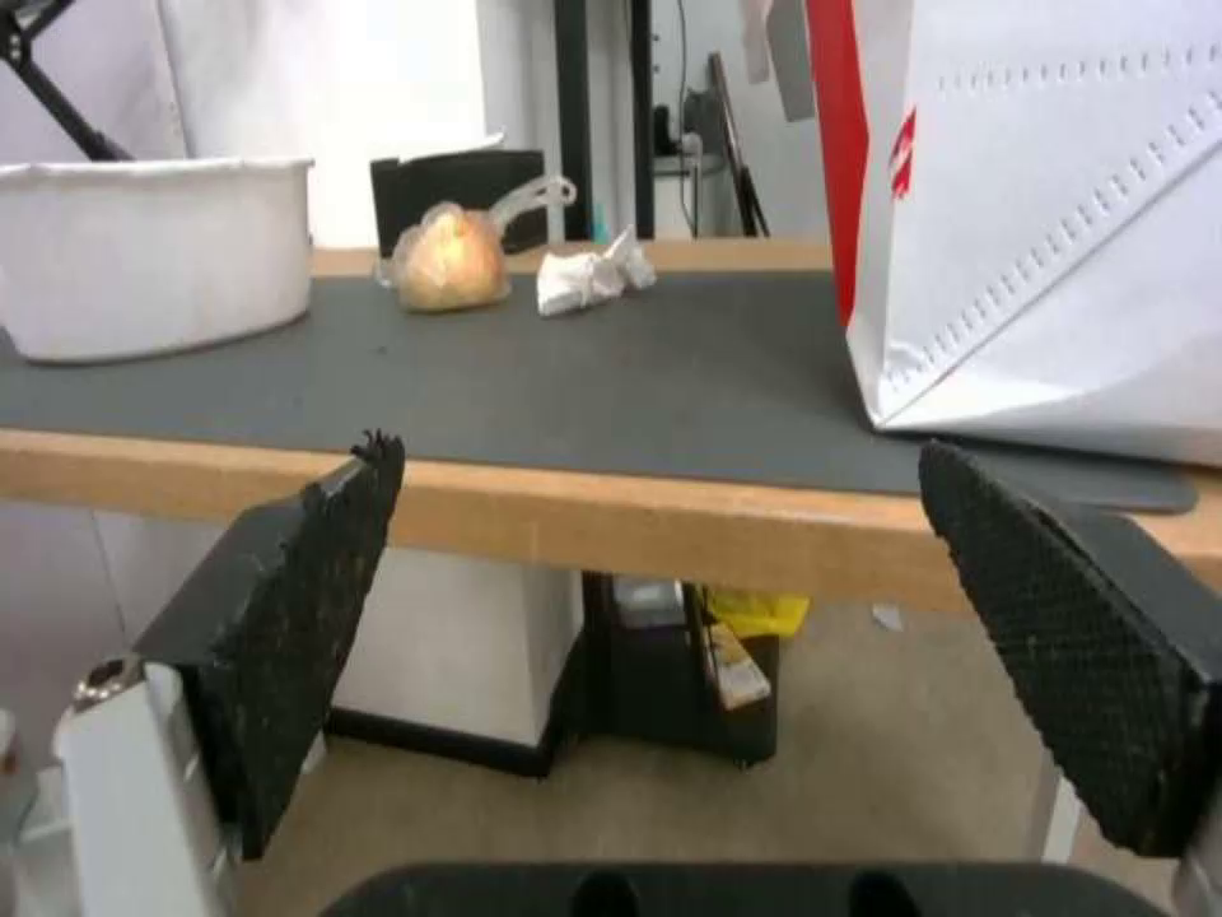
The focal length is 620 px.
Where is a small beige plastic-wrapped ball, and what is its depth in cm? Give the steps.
Position in the image: (447, 259)
Opposite edges: (393, 264), (502, 250)
Size in the image = √((502 - 393)² + (264 - 250)²) = 110 px
Physical size ≈ 8.5 cm
Distance = focal length · physical size / size in the image = 620 · 8.5 / 110 = 47.9 cm
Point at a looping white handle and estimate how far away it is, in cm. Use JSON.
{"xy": [523, 195], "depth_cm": 53.7}
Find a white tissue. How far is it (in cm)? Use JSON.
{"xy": [574, 282], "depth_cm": 46.6}
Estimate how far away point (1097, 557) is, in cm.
8.4
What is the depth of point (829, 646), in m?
1.41
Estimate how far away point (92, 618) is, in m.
1.22
